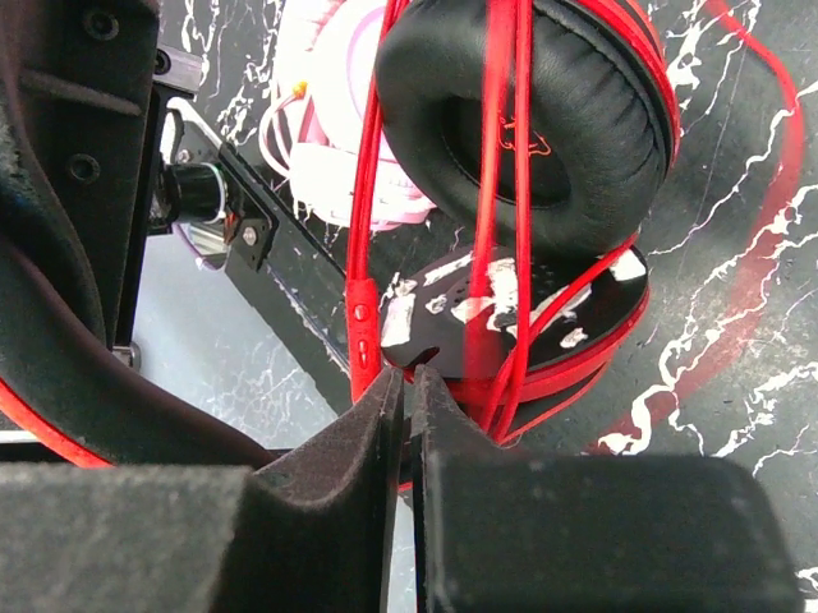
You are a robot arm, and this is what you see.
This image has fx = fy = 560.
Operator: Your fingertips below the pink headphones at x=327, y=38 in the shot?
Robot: yes
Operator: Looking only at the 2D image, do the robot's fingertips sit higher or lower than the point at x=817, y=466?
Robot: higher
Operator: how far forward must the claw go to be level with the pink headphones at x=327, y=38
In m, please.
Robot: approx. 0.254 metres
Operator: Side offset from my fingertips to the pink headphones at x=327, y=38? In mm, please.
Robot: left 53 millimetres
